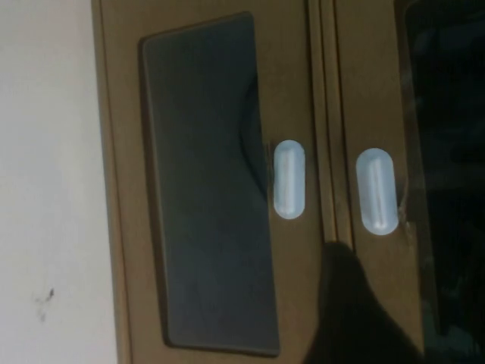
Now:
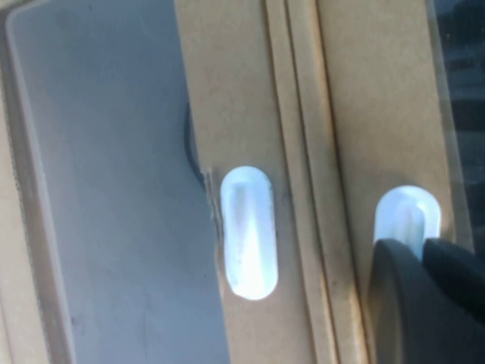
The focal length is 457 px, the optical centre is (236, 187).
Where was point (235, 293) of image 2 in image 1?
[278, 214]
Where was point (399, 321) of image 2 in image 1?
on the gripper
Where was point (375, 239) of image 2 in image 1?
[358, 185]
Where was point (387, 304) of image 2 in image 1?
on the gripper
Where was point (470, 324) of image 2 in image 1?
on the gripper
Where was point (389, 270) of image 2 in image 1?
on the gripper
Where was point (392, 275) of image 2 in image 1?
on the gripper
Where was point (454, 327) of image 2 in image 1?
on the gripper
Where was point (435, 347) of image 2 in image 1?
on the gripper
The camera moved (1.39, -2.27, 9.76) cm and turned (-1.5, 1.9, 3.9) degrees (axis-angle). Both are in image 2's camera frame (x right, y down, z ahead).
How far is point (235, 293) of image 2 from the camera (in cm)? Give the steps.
In image 1: (278, 214)
Lens distortion: small
Without the rotation = (278, 214) rotated by (1.5, -1.9, -3.9) degrees = (264, 200)
Shift in y = 200 - 293 = -93 px
Pixels from centre = 200 - 187 = 13 px
Depth = (focal length * move down - pixels from centre * move ahead) / shift = (457 * (-2.27) - 13 * 9.76) / (-93) = (-1037.39 - 126.88) / (-93) = -1164.27 / (-93) = 12.5 cm
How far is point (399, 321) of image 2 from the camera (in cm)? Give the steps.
In image 1: it moves with the camera, so can't triangulate
Depth by eye ≈ 8.1 cm
